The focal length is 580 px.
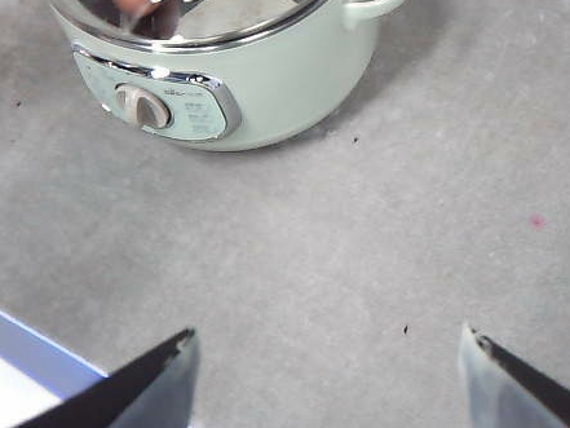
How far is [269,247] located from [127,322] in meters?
0.117

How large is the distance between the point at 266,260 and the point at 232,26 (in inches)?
8.26

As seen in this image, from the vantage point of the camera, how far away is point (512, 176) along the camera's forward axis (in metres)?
0.447

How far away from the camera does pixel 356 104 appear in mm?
495

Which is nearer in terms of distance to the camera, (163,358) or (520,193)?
(163,358)

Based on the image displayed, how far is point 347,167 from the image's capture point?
18.53 inches

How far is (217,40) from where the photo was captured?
14.55 inches

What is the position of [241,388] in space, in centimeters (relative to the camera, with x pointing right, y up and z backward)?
(-3.0, -12.2, -40.7)

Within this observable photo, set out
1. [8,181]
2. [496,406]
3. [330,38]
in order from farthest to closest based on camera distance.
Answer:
[8,181] → [330,38] → [496,406]

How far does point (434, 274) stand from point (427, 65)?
19.2cm

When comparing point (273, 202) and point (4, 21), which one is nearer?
point (273, 202)

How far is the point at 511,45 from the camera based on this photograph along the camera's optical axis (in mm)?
499

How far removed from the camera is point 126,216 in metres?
0.476

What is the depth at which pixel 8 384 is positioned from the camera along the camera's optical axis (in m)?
0.433

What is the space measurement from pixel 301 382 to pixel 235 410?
0.159 feet

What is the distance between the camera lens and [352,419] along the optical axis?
1.272 feet

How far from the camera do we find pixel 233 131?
0.432m

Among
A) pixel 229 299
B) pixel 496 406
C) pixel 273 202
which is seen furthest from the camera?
pixel 273 202

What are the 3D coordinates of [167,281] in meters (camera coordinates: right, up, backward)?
(-0.088, -0.051, -0.449)

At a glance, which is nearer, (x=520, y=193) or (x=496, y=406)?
(x=496, y=406)

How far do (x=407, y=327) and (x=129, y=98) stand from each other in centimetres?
24.8

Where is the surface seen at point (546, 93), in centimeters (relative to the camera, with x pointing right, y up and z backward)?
(21.8, 10.1, -47.4)

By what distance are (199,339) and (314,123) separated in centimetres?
18.7
